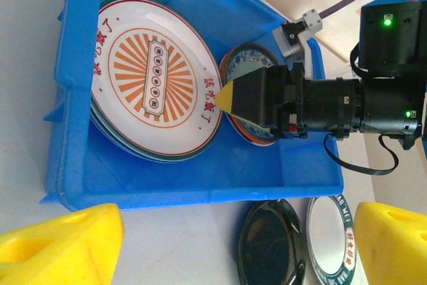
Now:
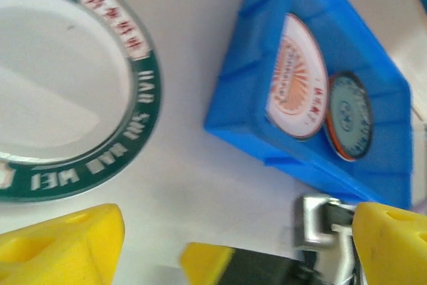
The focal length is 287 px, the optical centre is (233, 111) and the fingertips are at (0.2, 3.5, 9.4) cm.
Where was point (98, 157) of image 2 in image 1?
out of view
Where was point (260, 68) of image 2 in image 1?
[64, 112]
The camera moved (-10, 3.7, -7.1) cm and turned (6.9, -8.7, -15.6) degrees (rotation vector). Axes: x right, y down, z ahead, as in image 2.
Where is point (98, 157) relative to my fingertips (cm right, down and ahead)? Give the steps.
Same point in image 1: out of view, so can't triangulate
Estimated depth: about 22.9 cm
Right of the camera = (x - centre x) * depth / focal length = (98 - 233) * 22.9 / 287 = -10.8 cm
Down from the camera = (y - centre y) * depth / focal length = (157 - 111) * 22.9 / 287 = 3.7 cm
From the fingertips = (right, down, depth) - fingertips = (-10.8, 3.7, 22.9) - (0.2, 3.5, 9.4) = (-11.0, 0.2, 13.5) cm
Would the fingertips close on that exact spot? no
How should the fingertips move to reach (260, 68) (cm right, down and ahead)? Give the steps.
Same point in image 1: (64, 112)
Lens distortion: small
Without the rotation = (64, 112) rotated by (-6.9, 8.7, 15.6) degrees = (119, 108)
Parallax in x = 119 - 260 = -141 px
Pixels from centre = 119 - 233 = -114 px
Depth = (focal length * move right - pixels from centre * move ahead) / parallax = (287 * (-10) - (-114) * (-7.1)) / (-141) = (-2870 - 809.4) / (-141) = -3679.4 / (-141) = 26.1 cm
Right of the camera = (x - centre x) * depth / focal length = (260 - 233) * 26.1 / 287 = 2.5 cm
Down from the camera = (y - centre y) * depth / focal length = (68 - 111) * 26.1 / 287 = -3.9 cm
From the fingertips = (right, down, depth) - fingertips = (2.5, -3.9, 26.1) - (0.2, 3.5, 9.4) = (2.3, -7.4, 16.7) cm
Would the fingertips close on that exact spot? no
